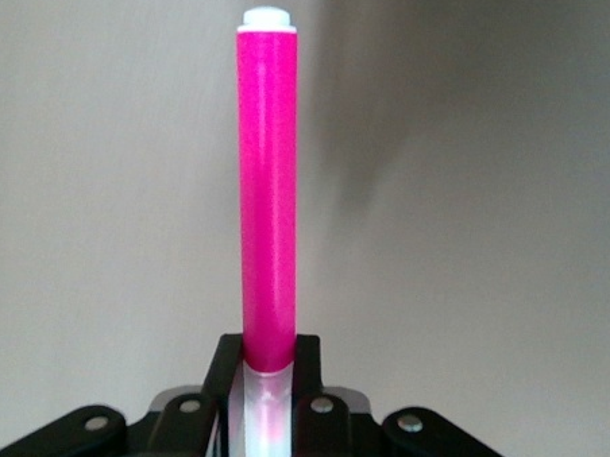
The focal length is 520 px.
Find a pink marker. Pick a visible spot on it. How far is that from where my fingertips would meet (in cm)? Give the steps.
Where the fingertips would meet: pixel (268, 366), depth ≈ 16.4 cm
Pink marker: pixel (265, 35), depth ≈ 11.8 cm
Forward = object depth − fingertip depth = 11.8 − 16.4 = -4.6 cm
Right of the fingertips ≈ 0.2 cm
Down from the fingertips ≈ -9.2 cm
Total distance = √(forward² + right² + down²) = √((-4.6)² + 0.2² + (-9.2)²) = 10.3 cm
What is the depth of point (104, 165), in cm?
23.5
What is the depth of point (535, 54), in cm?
21.0
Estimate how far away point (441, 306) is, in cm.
26.0
